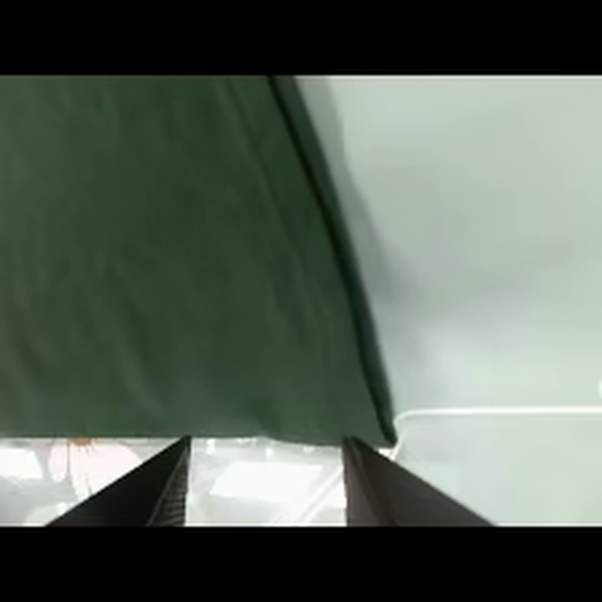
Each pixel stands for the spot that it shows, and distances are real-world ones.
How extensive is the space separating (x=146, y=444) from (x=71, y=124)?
0.525ft

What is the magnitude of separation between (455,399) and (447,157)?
3.10 inches

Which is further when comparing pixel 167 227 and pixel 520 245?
pixel 167 227

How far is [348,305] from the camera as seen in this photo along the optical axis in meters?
0.215

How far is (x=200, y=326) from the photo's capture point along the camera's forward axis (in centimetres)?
26.3

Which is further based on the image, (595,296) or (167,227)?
(167,227)

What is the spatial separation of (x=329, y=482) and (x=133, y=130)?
163mm

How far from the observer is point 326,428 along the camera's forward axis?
243 millimetres

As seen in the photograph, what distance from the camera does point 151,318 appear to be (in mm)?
280

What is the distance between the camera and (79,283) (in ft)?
0.991

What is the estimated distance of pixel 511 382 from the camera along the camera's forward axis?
0.191 m

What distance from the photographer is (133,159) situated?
25.0cm

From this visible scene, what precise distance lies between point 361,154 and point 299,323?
68 mm

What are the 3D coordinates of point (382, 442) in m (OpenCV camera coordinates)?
(0.045, 0.040, 0.229)

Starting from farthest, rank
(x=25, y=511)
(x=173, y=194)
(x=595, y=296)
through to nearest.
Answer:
1. (x=25, y=511)
2. (x=173, y=194)
3. (x=595, y=296)

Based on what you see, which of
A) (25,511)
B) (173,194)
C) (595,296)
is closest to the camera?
(595,296)

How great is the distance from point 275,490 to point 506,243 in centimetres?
15.3

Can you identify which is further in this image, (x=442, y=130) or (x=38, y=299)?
(x=38, y=299)

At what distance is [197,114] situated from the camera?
22.2 cm

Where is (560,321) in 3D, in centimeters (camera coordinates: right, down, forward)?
(8.5, -0.4, 17.5)

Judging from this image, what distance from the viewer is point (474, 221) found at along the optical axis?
17.8cm

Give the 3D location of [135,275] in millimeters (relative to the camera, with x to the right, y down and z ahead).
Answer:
(-56, -26, 276)

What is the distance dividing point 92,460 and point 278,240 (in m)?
0.205
